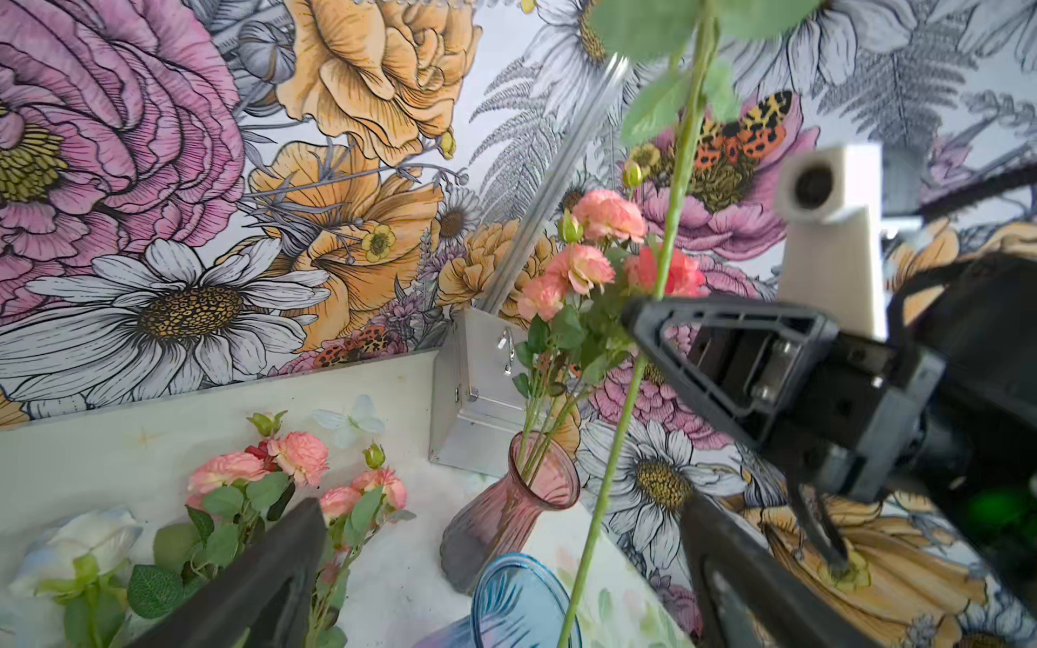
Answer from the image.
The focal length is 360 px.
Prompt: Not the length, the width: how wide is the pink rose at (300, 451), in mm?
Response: 63 mm

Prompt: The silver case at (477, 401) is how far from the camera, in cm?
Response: 57.0 cm

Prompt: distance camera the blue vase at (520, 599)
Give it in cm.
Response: 33.4 cm

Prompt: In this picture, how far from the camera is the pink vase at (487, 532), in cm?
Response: 47.4 cm

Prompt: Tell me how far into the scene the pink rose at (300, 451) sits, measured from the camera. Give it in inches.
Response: 17.9 in

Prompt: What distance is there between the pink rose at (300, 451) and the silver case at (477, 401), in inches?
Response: 9.5 in

